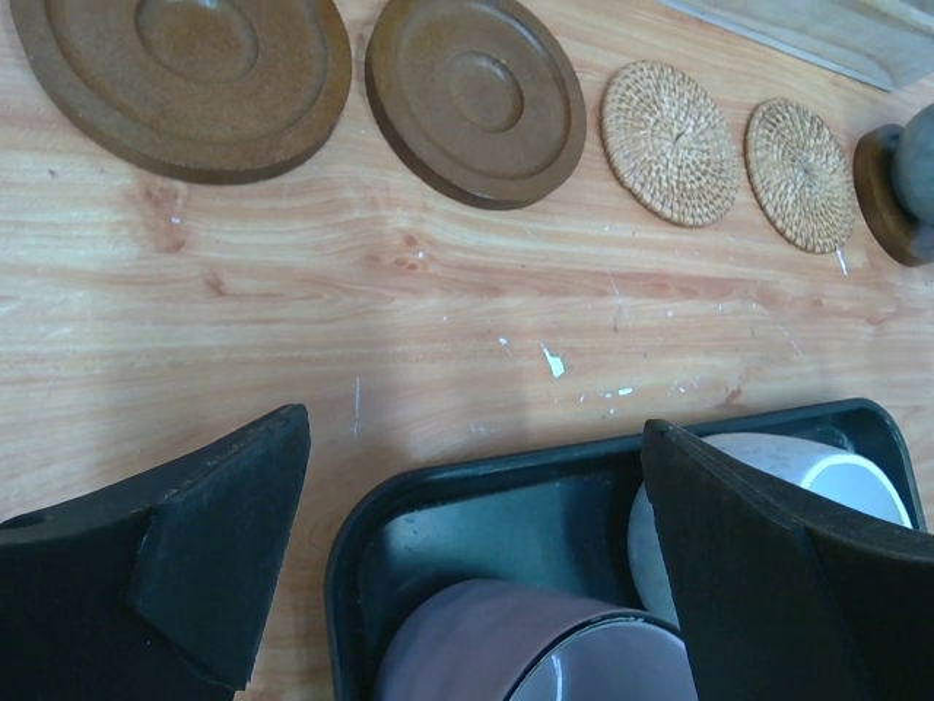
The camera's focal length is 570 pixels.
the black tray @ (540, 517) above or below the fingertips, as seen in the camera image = Below.
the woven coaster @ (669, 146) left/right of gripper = Right.
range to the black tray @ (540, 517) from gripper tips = 0.107 m.
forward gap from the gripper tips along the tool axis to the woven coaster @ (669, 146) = 0.210 m.
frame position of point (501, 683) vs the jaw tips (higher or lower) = Lower.
